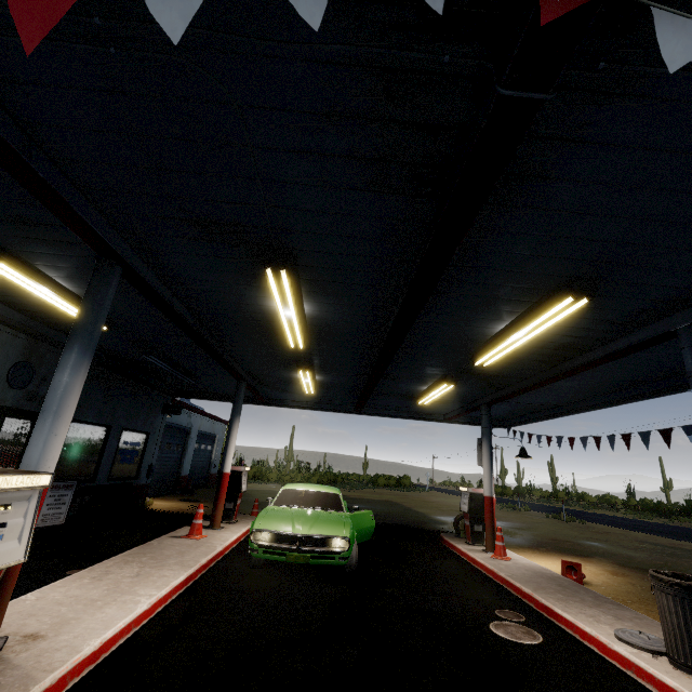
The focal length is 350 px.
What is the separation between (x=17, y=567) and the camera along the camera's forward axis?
323 cm

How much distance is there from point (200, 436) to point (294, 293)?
1819 centimetres

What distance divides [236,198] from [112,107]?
1.06 metres

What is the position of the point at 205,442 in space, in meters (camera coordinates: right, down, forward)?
(-8.52, 5.89, 21.06)

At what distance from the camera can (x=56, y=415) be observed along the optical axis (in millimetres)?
3572

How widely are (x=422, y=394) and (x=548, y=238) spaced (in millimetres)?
7601

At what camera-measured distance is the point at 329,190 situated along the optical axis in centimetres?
307

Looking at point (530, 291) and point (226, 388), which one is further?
point (226, 388)

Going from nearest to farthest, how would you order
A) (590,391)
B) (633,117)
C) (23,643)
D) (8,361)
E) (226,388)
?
(633,117) < (23,643) < (8,361) < (590,391) < (226,388)

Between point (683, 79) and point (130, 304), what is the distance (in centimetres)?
694

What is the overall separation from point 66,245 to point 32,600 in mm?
4270

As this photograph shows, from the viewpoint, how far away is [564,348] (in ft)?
20.0

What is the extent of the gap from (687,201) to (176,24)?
3.76m

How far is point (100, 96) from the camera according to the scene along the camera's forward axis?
2.43 meters

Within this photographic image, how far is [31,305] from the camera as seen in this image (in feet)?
21.0

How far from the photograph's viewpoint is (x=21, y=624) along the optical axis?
3.55 meters

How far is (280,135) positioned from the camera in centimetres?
259

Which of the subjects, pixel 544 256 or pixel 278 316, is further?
pixel 278 316

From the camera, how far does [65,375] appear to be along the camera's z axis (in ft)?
12.1

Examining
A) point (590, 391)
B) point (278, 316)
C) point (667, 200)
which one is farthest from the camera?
point (590, 391)

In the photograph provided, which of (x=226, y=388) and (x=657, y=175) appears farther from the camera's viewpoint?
(x=226, y=388)

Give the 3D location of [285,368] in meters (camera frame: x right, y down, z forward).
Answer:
(-1.58, 0.58, 9.10)

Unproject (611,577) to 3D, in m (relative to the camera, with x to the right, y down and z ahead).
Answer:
(6.27, 5.48, 8.17)
